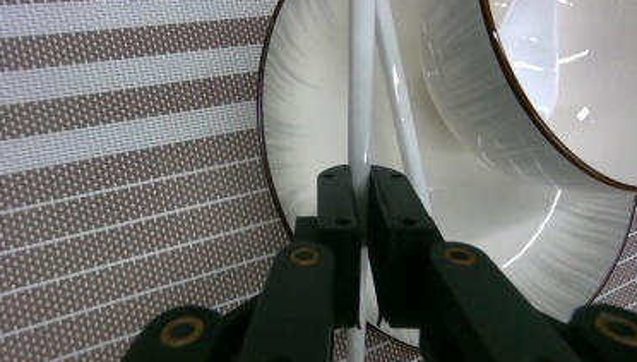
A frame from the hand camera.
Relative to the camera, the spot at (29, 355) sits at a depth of 12 centimeters.
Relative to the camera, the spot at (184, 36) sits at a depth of 14 centimeters.
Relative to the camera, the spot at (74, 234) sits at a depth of 13 centimeters.
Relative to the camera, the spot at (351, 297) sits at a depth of 8 centimeters.
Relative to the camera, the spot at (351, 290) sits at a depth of 8 centimeters.
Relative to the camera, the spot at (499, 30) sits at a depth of 14 centimeters.
